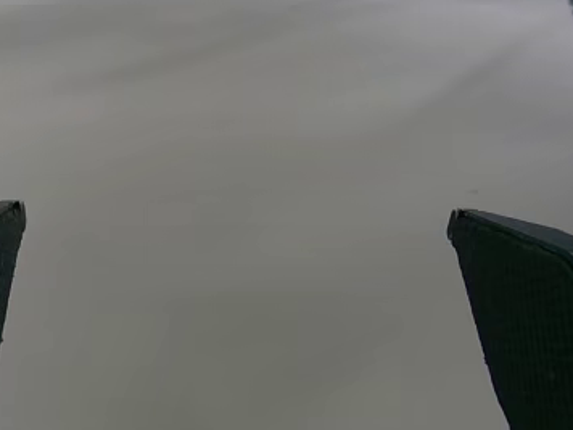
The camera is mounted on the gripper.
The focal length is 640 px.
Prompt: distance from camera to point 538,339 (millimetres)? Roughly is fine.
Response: About 83 millimetres.

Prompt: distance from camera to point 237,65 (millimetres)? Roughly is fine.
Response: About 289 millimetres.

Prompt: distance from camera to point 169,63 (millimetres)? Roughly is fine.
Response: About 286 millimetres.

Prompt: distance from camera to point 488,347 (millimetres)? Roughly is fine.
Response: About 96 millimetres.

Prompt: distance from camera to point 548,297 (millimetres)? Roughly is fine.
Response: About 81 millimetres.

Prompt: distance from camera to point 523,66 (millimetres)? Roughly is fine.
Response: About 312 millimetres.

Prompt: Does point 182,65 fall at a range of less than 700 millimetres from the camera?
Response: Yes.

